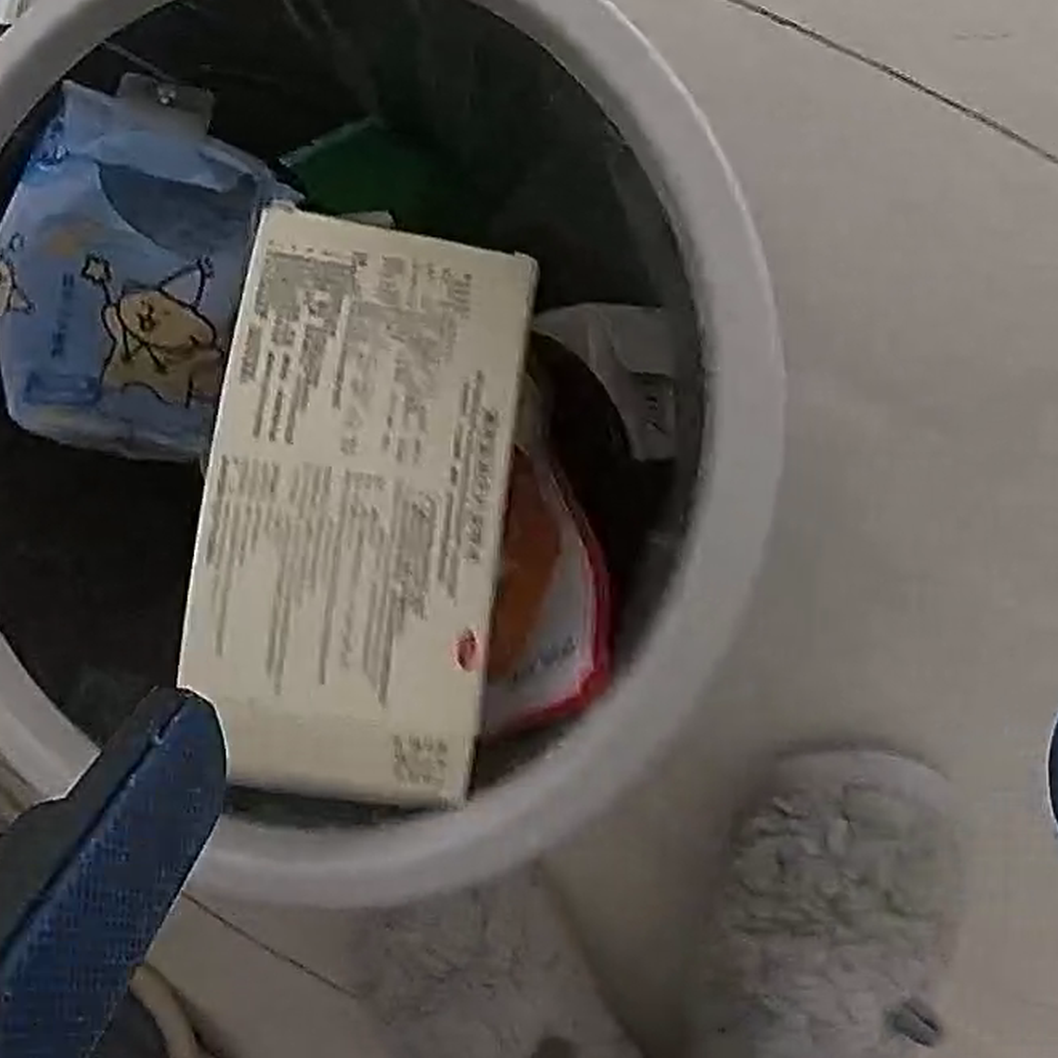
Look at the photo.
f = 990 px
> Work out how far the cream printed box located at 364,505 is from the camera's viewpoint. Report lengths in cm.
21.2 cm
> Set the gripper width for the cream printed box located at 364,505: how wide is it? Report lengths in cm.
6.8 cm
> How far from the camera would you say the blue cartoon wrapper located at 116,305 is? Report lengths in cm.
23.0 cm
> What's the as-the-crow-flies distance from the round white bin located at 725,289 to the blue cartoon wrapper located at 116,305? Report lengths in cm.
15.4 cm
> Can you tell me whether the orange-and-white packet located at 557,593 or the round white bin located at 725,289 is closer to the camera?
the round white bin
